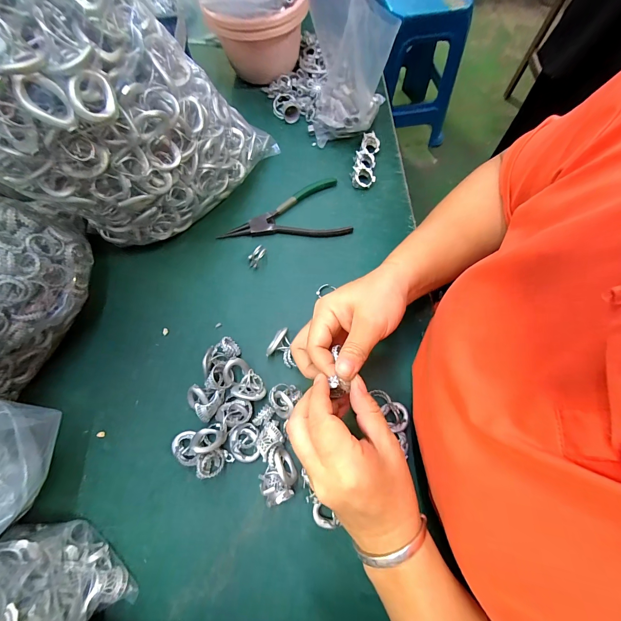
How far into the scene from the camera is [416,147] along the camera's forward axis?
1.277m

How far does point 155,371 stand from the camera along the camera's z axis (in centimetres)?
33.2

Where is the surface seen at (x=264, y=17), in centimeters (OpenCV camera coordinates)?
(-5.9, -37.3, 37.8)

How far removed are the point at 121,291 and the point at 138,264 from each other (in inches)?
1.60

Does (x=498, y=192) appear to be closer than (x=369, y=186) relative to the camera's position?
Yes

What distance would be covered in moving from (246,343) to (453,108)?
55.45 inches

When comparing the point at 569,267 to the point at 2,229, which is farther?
the point at 2,229

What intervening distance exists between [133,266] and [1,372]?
16.3 centimetres

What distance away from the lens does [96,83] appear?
21.0cm

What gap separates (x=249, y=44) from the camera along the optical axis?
1.345ft

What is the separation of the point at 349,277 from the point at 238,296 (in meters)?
0.137

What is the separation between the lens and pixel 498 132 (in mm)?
1384

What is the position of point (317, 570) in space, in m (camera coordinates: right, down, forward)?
(0.006, 0.230, 0.263)

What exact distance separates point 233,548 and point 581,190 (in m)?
0.372

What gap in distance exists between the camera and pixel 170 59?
26.4 cm

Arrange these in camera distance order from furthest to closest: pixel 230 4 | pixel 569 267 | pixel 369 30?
pixel 230 4
pixel 369 30
pixel 569 267

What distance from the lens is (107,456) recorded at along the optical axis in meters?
0.298

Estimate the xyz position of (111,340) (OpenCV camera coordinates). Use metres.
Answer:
(-0.226, 0.034, 0.338)

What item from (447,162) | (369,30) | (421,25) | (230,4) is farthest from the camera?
(447,162)

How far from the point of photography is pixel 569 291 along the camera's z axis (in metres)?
0.156

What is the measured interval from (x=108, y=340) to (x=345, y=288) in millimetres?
278

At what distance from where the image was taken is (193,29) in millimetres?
504

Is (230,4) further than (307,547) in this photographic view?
Yes
